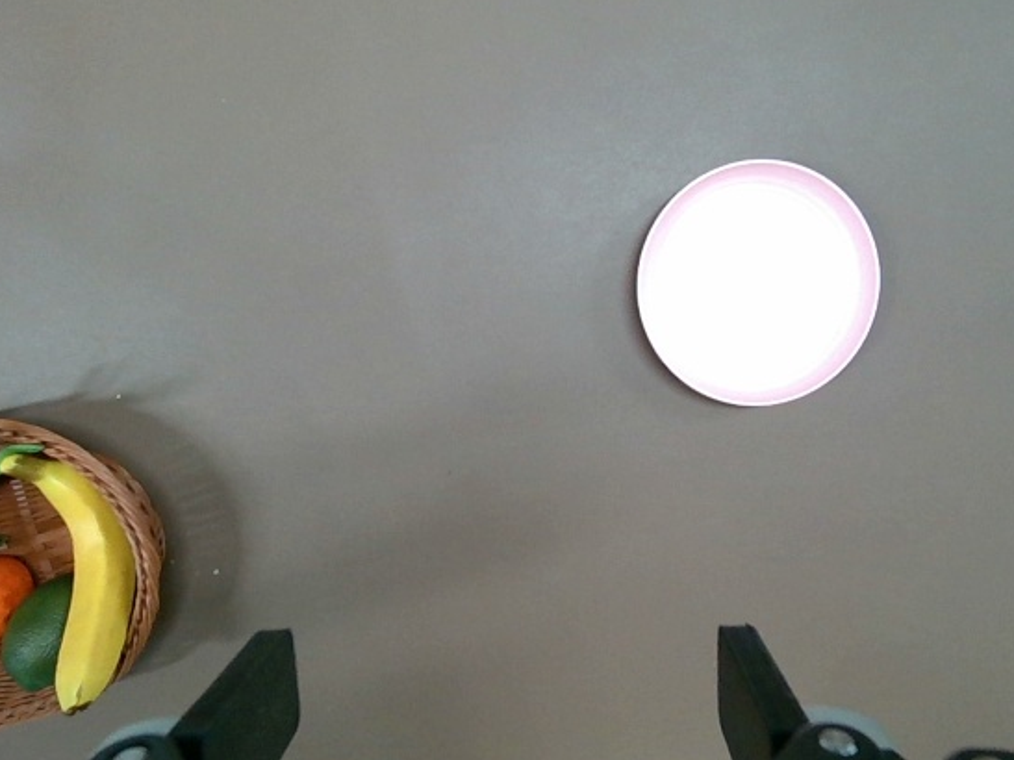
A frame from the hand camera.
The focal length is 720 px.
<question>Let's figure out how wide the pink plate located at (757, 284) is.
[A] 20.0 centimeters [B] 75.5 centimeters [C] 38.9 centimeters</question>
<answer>A</answer>
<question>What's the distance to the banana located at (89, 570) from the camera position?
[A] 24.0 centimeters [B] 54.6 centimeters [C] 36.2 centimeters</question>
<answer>B</answer>
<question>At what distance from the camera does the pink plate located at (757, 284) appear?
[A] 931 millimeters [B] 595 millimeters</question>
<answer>B</answer>
